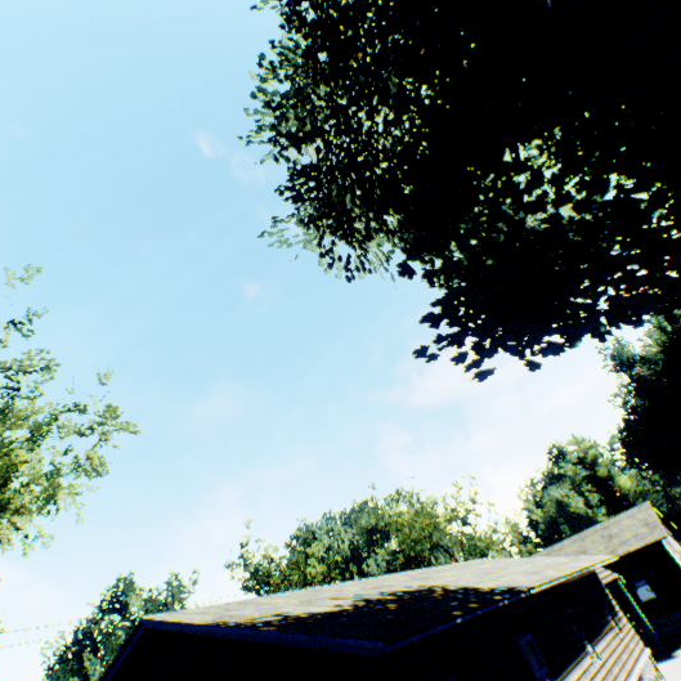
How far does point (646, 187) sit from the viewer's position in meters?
8.32

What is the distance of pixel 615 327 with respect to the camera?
11391mm

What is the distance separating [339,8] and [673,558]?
3397 centimetres

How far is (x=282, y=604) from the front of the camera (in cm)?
1062

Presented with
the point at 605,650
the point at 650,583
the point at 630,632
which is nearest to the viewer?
the point at 605,650

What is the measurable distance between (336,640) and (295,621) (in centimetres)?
189

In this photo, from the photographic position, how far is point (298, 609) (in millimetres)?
9624

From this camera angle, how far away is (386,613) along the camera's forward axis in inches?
333

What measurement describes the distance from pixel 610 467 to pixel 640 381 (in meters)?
17.4

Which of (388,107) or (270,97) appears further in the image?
(270,97)

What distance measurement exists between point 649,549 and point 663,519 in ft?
27.5

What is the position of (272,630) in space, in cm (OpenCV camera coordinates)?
(-123, 507, 742)

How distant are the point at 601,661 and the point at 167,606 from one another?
82646 millimetres

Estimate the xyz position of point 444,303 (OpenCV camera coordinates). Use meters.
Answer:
(3.25, -1.23, 13.20)

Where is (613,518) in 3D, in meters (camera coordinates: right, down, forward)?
(20.27, 13.13, 32.67)

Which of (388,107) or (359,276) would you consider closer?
(388,107)

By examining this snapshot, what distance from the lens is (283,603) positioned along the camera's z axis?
427 inches

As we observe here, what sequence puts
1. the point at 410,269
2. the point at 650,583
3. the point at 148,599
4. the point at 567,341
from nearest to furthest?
the point at 567,341, the point at 410,269, the point at 650,583, the point at 148,599

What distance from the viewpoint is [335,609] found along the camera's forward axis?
9.32 metres

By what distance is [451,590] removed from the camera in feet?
37.8

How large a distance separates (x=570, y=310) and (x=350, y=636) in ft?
25.8

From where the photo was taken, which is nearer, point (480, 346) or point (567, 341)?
point (567, 341)

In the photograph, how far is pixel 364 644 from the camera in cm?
635
